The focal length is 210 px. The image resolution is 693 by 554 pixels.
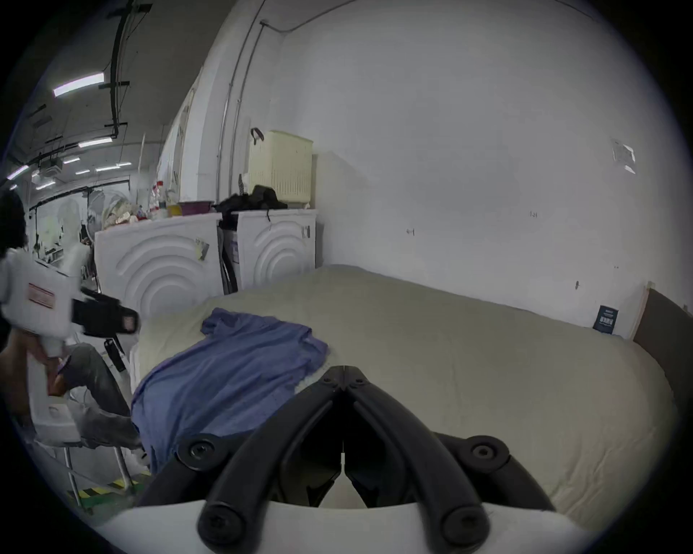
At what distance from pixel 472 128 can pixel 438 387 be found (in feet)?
3.726

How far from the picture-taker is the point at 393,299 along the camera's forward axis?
0.738 meters

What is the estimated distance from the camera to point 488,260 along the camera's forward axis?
2.884 feet

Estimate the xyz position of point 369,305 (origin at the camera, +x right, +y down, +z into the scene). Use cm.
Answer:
(7.8, 9.4, 67.7)

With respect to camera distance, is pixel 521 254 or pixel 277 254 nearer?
pixel 521 254

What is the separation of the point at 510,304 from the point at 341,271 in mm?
926

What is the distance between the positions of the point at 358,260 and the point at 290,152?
842mm

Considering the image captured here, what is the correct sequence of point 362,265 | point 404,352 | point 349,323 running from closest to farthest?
1. point 404,352
2. point 349,323
3. point 362,265

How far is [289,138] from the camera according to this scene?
1081mm

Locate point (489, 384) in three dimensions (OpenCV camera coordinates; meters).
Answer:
(0.304, 0.226, 0.327)

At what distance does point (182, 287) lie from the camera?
0.691 meters

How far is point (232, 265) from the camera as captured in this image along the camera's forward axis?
0.935 m

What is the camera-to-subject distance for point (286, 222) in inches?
43.54

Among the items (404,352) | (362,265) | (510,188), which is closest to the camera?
(404,352)

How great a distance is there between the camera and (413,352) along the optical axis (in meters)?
0.447

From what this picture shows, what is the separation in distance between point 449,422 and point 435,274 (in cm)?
89.6

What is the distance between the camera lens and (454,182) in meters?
0.872

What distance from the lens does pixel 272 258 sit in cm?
108.9

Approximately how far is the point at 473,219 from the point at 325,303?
82.0cm

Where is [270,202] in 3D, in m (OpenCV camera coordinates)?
(-0.409, -0.404, 1.011)

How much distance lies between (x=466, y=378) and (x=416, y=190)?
942mm

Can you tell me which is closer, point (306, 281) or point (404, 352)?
point (404, 352)

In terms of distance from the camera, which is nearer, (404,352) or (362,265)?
(404,352)
